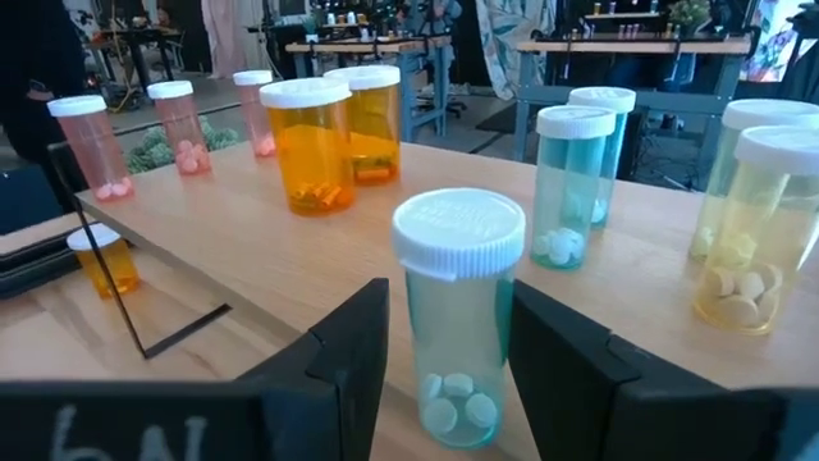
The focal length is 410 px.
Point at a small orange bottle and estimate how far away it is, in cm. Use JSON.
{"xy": [305, 101], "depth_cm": 20.3}
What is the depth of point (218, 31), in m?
4.564
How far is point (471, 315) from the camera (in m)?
0.085
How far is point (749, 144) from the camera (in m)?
0.119
